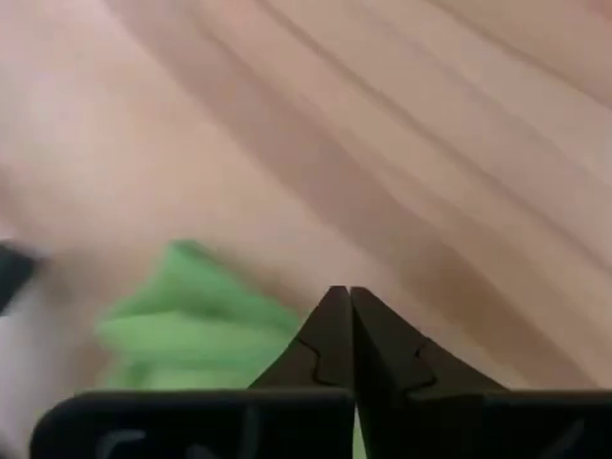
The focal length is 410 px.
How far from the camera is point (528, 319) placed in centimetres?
12.7

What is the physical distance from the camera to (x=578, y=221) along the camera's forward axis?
12.4cm

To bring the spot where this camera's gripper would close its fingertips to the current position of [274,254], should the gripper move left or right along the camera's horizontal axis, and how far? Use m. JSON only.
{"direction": "left", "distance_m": 0.025}

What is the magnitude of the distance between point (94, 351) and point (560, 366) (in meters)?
0.194

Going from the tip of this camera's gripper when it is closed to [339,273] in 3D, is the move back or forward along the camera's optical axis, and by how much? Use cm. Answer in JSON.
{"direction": "forward", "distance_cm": 4.4}

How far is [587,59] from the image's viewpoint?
0.126 metres

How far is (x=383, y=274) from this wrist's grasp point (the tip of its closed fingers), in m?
0.040

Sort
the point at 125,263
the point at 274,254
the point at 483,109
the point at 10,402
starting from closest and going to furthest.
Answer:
the point at 483,109
the point at 274,254
the point at 125,263
the point at 10,402

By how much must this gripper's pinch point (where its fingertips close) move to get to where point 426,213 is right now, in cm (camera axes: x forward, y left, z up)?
(3.3, -2.9, 2.5)

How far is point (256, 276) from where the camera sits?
16.6 centimetres

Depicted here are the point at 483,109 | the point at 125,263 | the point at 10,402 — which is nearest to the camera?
the point at 483,109

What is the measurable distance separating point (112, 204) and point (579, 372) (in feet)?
0.655

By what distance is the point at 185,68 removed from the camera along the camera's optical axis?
188 millimetres

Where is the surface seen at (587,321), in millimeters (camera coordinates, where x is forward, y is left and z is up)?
(121, -85, -28)

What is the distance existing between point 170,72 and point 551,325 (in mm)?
184

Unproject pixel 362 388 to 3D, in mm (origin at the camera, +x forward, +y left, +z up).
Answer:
(84, -12, -33)

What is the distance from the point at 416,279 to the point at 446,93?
0.066 meters

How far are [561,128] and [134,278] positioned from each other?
0.180 metres

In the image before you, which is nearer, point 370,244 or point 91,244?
point 370,244

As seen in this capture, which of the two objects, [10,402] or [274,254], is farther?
[10,402]

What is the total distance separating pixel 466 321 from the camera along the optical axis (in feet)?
0.442

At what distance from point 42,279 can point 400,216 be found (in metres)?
0.186

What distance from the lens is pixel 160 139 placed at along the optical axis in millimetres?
191

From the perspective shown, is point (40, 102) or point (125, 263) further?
point (40, 102)

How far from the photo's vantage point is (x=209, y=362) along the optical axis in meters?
0.154

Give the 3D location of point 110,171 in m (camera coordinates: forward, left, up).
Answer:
(0.202, 0.095, 0.028)

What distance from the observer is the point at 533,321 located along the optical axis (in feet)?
0.416
